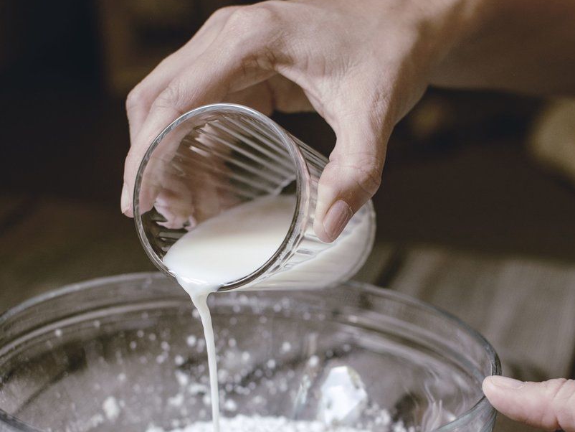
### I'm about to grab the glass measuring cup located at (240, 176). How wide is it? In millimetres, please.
About 65 millimetres.

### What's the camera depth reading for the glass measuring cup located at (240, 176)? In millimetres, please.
About 580 millimetres.

